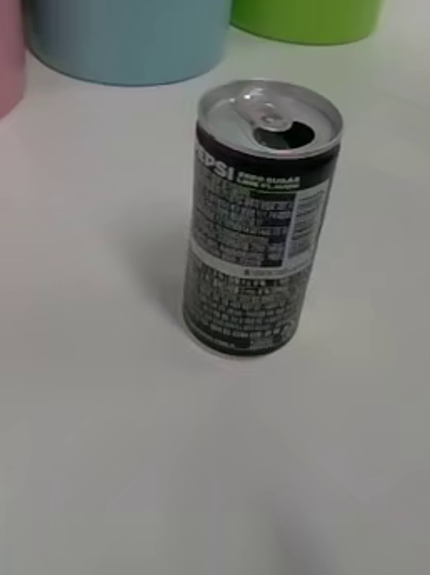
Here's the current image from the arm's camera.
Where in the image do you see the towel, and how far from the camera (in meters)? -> Can't see any towel
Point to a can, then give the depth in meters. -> column 257, row 217, 0.22 meters
